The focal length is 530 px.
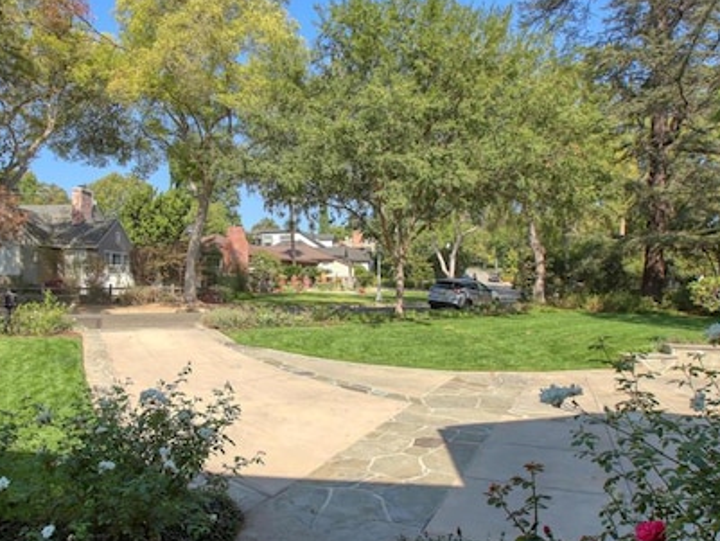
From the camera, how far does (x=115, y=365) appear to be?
9103mm

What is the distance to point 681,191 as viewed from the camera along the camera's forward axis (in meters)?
19.4

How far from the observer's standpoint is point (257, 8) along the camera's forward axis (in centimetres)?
1991

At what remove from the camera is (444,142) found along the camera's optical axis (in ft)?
49.9

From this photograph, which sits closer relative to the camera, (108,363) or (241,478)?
(241,478)

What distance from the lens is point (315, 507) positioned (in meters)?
3.83

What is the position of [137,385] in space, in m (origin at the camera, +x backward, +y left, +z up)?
(-7.65, 3.41, -1.75)

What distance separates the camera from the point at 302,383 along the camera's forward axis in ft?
26.6

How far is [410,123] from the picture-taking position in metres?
13.7

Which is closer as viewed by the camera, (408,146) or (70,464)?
(70,464)

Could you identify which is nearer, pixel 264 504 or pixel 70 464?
pixel 70 464

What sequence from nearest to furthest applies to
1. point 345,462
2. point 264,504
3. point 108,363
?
point 264,504 → point 345,462 → point 108,363

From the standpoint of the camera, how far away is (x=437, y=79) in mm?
14855

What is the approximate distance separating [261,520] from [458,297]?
21135mm

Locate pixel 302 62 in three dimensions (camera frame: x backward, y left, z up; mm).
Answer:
(-15497, 1743, 6048)

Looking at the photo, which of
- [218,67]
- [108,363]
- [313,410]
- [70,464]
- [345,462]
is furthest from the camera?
[218,67]

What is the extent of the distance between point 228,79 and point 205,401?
16088 mm

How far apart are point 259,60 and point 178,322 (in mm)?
9093

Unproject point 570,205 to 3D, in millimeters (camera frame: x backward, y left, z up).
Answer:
(-19010, -6886, 2144)

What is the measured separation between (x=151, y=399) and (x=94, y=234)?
1124 inches

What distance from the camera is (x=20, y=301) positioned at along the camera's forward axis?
69.7 feet

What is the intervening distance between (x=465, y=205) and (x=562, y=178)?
332 centimetres

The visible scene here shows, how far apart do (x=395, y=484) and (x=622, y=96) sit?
66.0 feet
